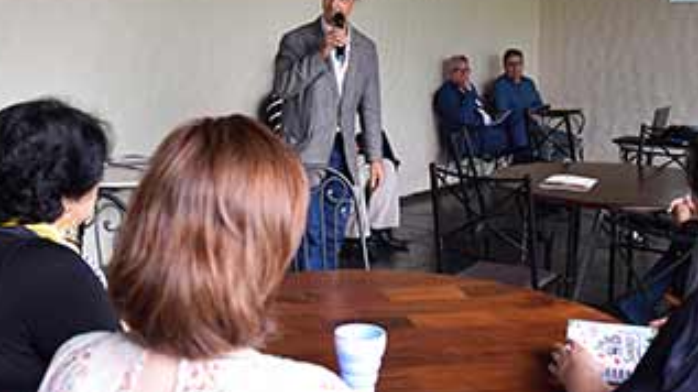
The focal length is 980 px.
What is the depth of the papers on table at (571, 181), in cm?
430.9
